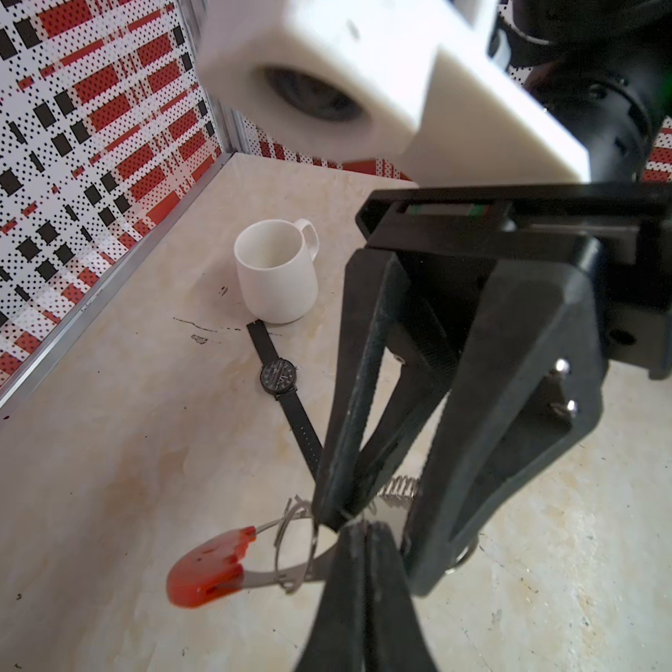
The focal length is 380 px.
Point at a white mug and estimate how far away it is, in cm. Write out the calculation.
Location: (276, 250)
Edges: (237, 272), (314, 270)
Size in the image = √((314 − 237)² + (272 − 270)²) = 77 px
Actual size ≈ 8.6 cm
Depth = focal length × actual size ÷ size in the image = 380 × 8.6 ÷ 77 = 42.4 cm
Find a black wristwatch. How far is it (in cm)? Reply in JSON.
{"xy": [280, 372], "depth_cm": 42.8}
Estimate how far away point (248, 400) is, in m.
0.42
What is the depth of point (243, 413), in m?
0.41
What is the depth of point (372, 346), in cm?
11.3
